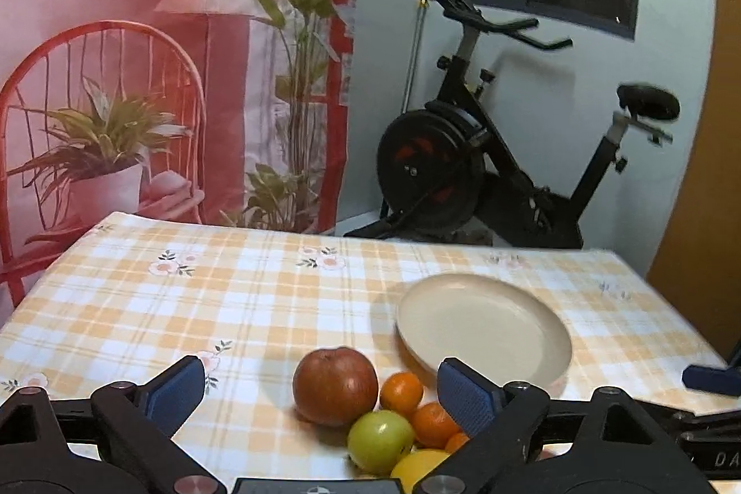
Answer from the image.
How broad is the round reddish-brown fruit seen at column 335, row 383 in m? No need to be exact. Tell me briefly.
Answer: Something like 0.06 m.
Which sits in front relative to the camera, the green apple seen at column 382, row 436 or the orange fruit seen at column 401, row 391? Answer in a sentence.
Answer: It's the green apple.
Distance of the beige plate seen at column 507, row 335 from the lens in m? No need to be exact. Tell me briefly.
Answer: Depth: 0.42 m.
